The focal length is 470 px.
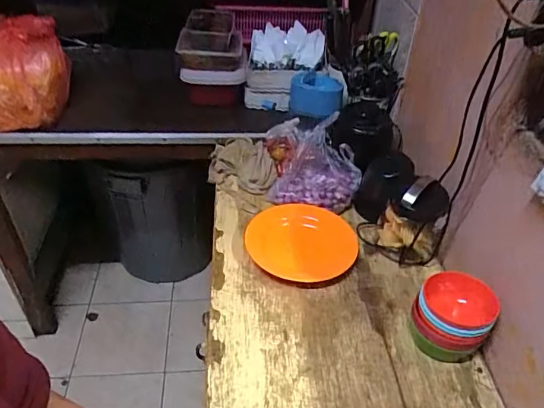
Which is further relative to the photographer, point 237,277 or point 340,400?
point 237,277

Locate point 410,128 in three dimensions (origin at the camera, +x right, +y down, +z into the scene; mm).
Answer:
(320, -174, 1104)

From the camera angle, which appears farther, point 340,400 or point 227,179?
point 227,179

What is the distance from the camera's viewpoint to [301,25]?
4.165 ft

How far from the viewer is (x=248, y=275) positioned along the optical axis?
860mm

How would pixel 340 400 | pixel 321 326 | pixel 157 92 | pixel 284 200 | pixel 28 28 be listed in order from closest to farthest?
pixel 340 400 < pixel 321 326 < pixel 284 200 < pixel 28 28 < pixel 157 92

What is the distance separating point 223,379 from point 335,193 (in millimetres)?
458

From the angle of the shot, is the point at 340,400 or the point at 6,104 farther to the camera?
the point at 6,104

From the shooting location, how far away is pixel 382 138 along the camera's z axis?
1.007 m

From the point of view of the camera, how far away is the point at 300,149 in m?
1.055

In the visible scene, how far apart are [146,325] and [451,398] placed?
1177mm

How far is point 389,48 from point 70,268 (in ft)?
4.489

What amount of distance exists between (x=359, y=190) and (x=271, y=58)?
48.9 cm

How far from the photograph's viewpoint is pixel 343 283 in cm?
85.5

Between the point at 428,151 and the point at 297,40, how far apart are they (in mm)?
454

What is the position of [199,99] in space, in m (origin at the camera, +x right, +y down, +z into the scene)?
(-0.189, -0.273, 1.256)

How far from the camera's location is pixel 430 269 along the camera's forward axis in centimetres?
88.2

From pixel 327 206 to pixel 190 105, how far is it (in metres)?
0.523

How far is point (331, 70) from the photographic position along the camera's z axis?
46.02 inches

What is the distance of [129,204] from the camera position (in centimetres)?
145.0

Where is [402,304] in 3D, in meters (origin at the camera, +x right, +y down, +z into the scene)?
(0.236, 0.182, 0.851)

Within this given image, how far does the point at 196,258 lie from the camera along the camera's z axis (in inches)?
66.00

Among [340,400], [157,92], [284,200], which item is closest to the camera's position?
[340,400]
